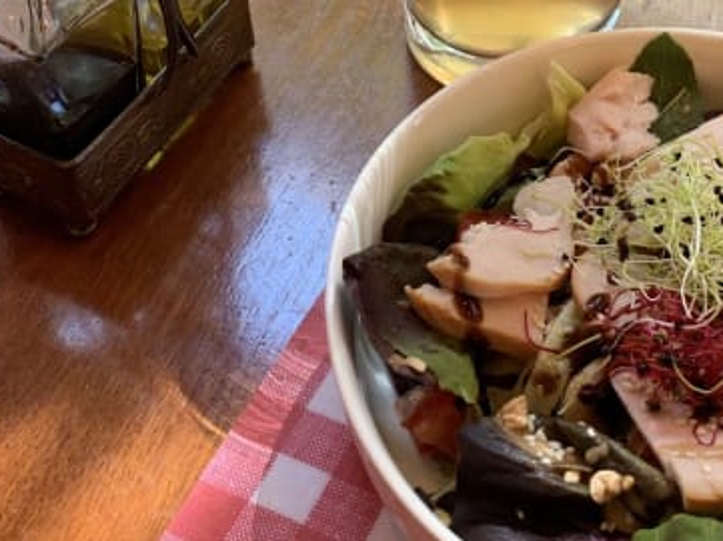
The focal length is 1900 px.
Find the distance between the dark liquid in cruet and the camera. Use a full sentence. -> Along the camera's viewing axis, the dark liquid in cruet is 611 mm out.
